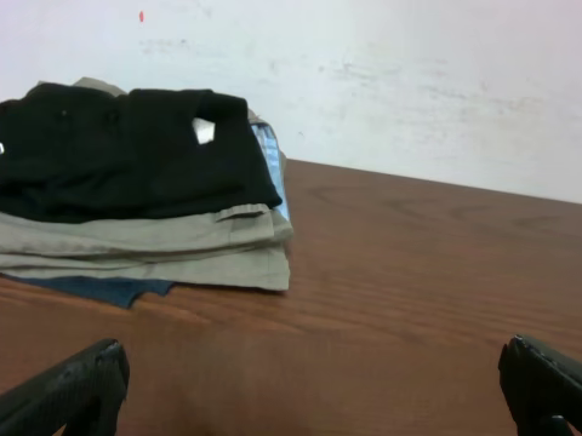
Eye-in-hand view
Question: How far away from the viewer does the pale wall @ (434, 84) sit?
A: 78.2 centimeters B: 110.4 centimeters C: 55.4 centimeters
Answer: C

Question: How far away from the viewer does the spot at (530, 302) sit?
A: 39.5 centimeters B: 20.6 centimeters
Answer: A

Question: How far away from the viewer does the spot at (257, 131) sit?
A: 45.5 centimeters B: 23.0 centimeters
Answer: A

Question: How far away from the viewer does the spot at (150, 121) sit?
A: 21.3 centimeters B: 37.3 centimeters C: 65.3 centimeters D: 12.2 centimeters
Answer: B

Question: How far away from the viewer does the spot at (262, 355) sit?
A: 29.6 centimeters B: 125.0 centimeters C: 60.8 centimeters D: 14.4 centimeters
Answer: A

